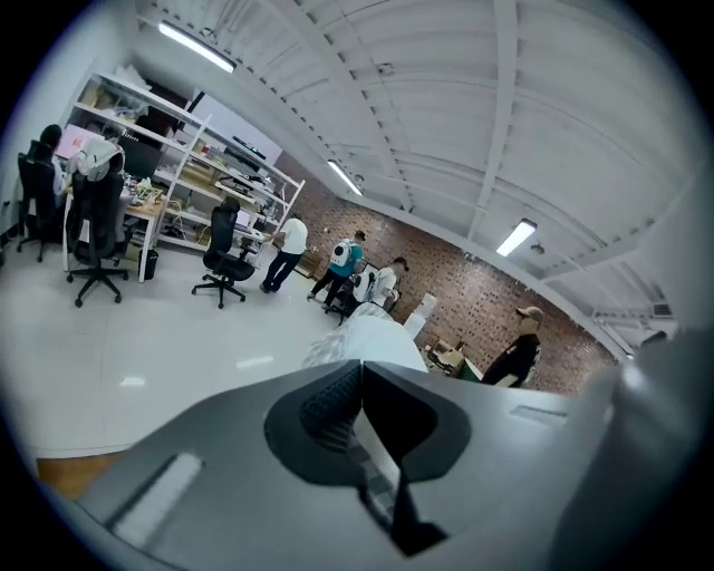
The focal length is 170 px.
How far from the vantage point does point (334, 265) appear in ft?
8.691

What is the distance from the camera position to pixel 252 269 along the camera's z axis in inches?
62.39

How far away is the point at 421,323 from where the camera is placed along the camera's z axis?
2583 mm

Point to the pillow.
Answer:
(379, 331)
